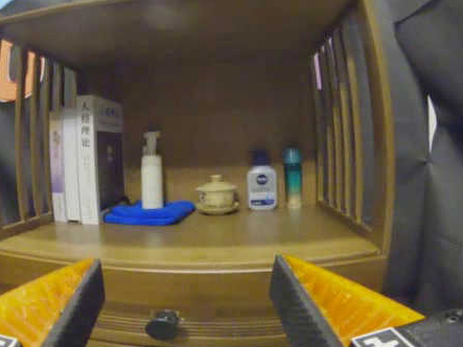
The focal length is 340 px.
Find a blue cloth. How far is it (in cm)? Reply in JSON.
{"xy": [128, 214], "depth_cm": 66.8}
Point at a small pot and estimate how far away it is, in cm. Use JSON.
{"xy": [216, 193], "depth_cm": 74.2}
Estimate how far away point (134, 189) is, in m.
0.856
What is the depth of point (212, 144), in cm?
85.9
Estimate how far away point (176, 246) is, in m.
0.477
